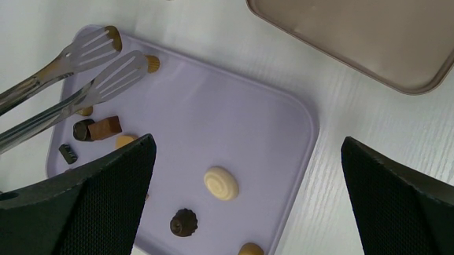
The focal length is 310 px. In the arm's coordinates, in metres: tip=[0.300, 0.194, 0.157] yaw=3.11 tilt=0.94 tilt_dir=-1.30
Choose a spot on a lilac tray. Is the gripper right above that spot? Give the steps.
Lilac tray: pixel (208, 116)
Where the gripper would land: (307, 127)
Error right in the picture ≈ -0.100 m
Error up in the picture ≈ 0.008 m
Picture right, in the arm's axes = (cos(yaw), sin(yaw)) = (cos(3.11), sin(3.11)) = (-1.000, 0.032)
Picture up, in the arm's axes = (-sin(yaw), cos(yaw)) = (-0.032, -1.000)
Move = error right · picture right + error up · picture up = -0.100 · (-1.000, 0.032) + 0.008 · (-0.032, -1.000) = (0.100, -0.011) m
Target = tip + move = (0.300, 0.194) + (0.100, -0.011) = (0.400, 0.183) m
Length of the move = √(0.100² + (-0.011)²) = 0.101 m
Lined up (within 0.02 m)? 0.101 ≥ 0.02, so no
